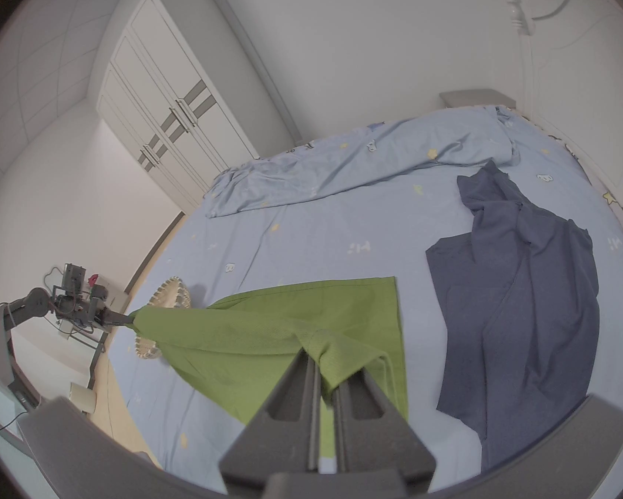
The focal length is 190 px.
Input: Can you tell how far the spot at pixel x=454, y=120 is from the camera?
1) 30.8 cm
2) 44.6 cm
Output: 2) 44.6 cm
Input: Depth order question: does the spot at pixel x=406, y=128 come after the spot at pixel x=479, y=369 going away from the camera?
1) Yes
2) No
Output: 1) Yes
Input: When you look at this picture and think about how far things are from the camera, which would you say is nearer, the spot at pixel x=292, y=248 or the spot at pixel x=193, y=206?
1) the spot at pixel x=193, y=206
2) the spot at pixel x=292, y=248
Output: 2) the spot at pixel x=292, y=248
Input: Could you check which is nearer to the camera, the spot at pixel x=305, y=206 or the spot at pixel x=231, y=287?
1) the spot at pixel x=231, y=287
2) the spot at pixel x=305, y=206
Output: 1) the spot at pixel x=231, y=287
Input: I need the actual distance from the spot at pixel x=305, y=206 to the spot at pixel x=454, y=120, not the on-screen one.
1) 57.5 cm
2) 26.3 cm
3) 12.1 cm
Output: 1) 57.5 cm
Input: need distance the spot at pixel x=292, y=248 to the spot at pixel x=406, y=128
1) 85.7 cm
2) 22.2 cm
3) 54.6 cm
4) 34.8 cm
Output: 3) 54.6 cm
